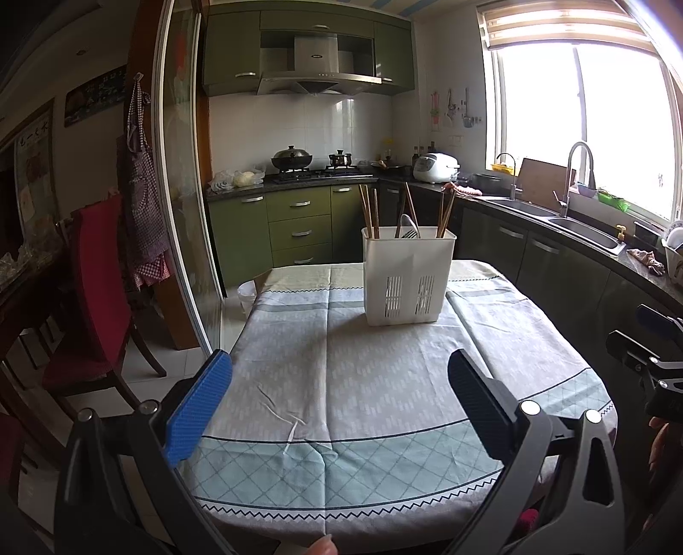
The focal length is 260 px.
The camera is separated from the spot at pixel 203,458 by 0.22m.
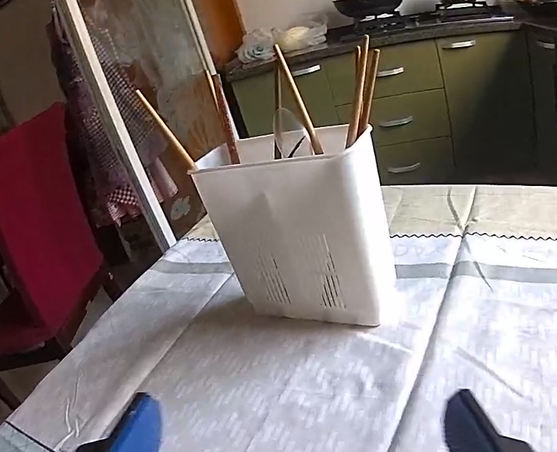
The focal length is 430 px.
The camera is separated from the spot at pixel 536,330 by 0.29m.
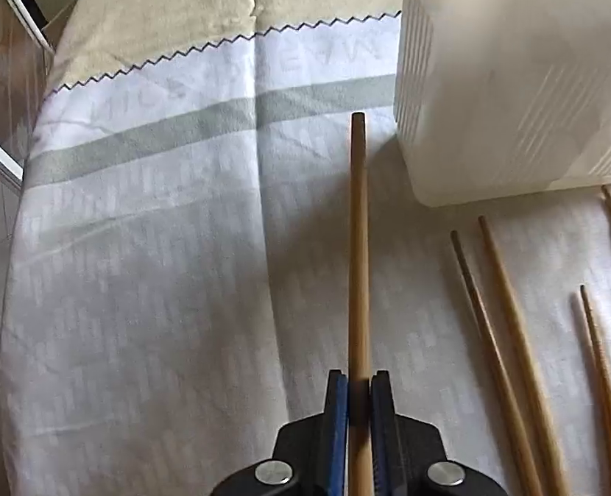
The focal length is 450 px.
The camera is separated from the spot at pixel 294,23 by 0.26m.
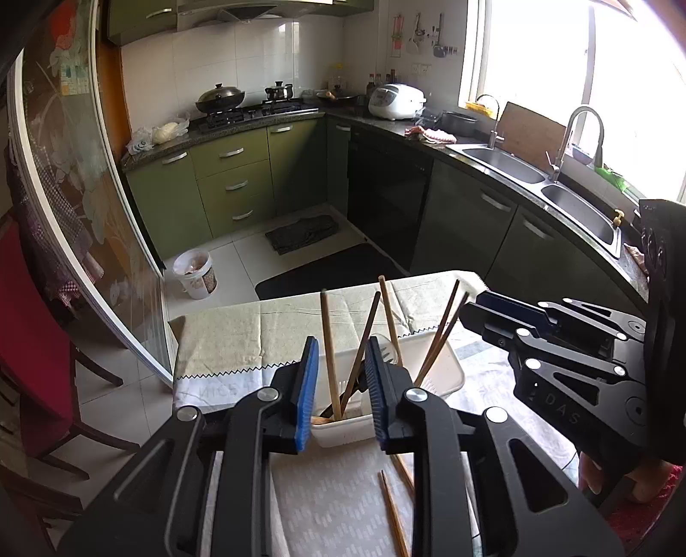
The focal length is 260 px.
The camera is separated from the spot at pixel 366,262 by 1.58m.
